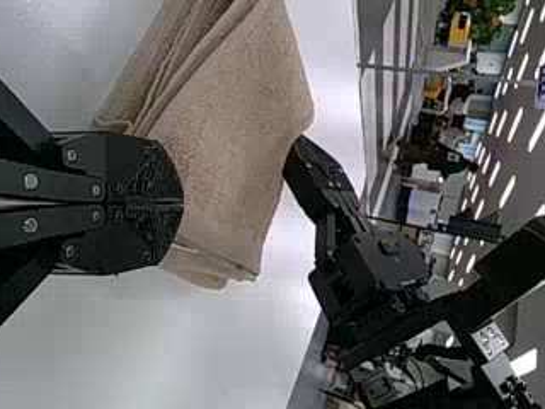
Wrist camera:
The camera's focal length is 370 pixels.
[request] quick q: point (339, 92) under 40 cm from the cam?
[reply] No
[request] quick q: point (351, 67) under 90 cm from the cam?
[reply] Yes
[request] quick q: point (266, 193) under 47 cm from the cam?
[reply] Yes
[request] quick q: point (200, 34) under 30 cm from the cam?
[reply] Yes
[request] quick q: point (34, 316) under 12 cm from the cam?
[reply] No
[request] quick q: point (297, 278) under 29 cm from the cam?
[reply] No
